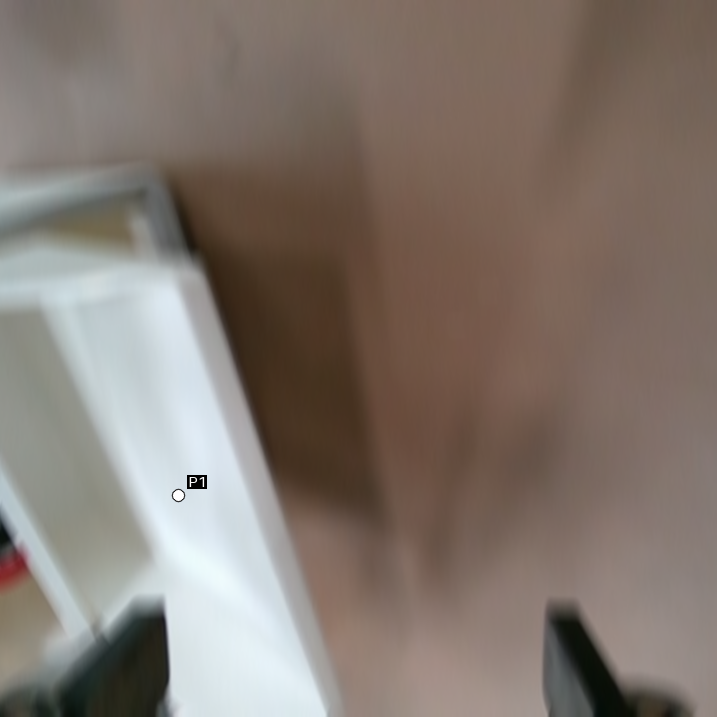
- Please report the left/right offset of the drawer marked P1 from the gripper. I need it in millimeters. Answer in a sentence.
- Laterally, the drawer marked P1 lies away from the gripper tips by 127 millimeters left.
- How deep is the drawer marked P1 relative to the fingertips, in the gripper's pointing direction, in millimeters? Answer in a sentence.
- Measured along the approach axis, the fingertips are short of the drawer marked P1 by 236 millimeters.
